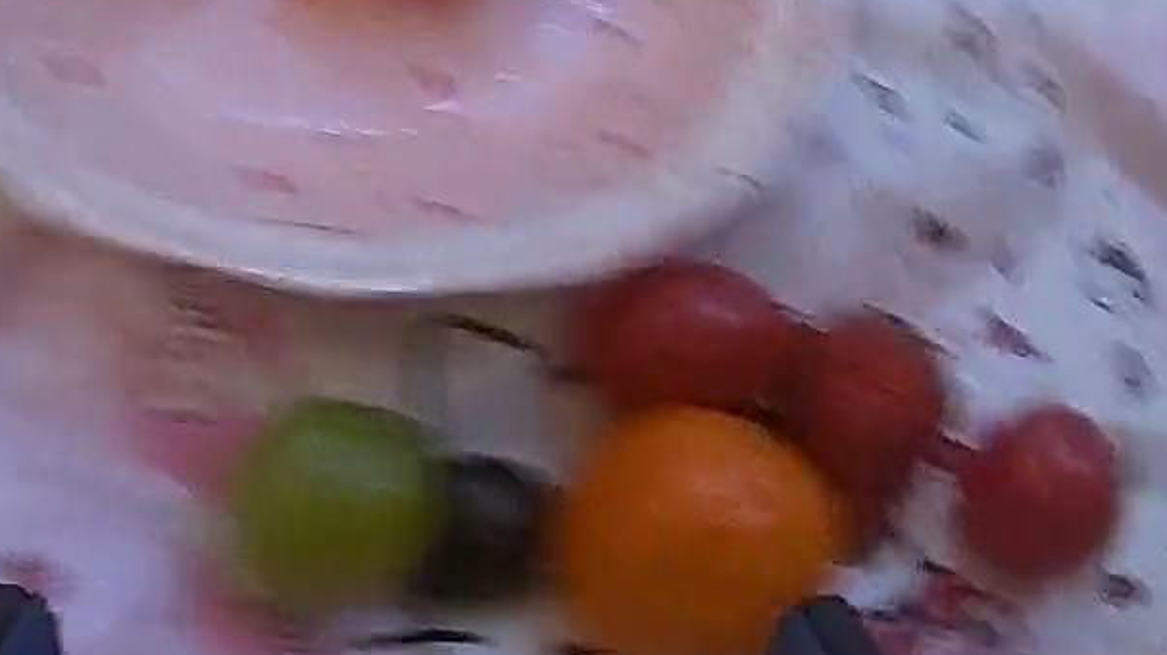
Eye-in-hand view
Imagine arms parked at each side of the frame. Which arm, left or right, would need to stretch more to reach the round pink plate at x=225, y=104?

Right.

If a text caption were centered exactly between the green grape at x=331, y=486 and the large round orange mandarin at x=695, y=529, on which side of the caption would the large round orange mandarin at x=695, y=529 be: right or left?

Right.

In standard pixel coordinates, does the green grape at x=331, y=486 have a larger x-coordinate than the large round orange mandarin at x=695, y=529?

No.

